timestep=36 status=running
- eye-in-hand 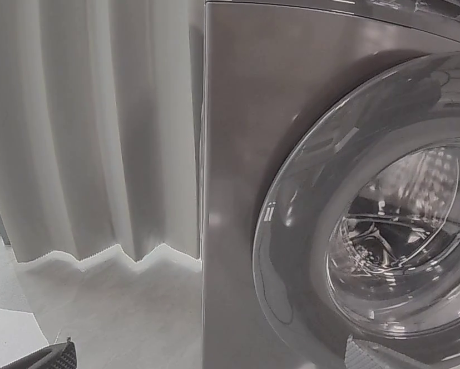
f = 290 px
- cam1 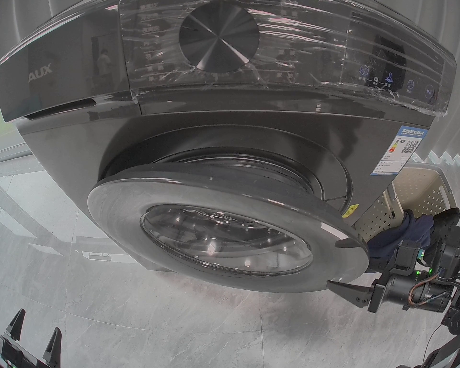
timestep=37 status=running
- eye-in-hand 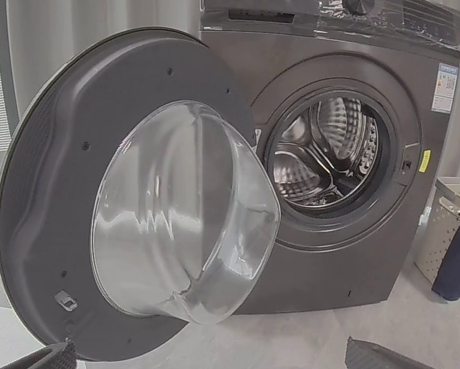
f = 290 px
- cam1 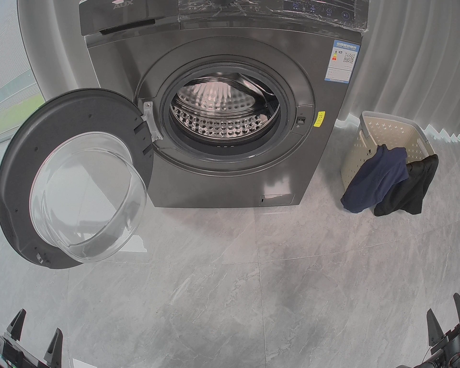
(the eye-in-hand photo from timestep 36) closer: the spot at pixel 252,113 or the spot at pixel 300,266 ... spot at pixel 252,113
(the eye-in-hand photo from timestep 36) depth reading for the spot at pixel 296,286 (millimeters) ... 351
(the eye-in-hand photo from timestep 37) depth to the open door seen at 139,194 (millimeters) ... 272
